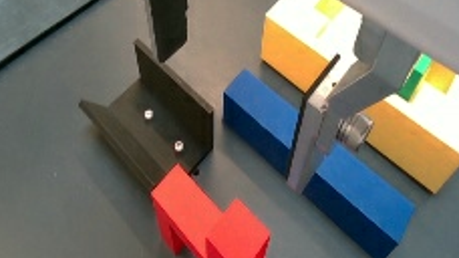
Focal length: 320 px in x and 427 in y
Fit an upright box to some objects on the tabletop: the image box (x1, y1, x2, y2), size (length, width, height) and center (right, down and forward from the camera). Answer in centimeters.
blue rectangular block: [223, 71, 298, 175], [8.5, 4.0, 3.7], [3.6, 0.6, 34.8] cm

